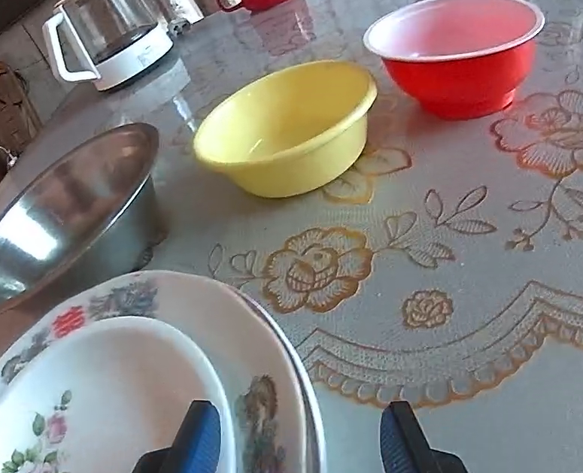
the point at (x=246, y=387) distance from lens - 14.5 cm
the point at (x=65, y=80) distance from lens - 56.8 cm
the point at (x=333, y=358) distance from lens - 18.4 cm
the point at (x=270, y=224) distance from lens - 26.1 cm
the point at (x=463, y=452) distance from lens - 13.6 cm
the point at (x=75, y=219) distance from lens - 32.6 cm
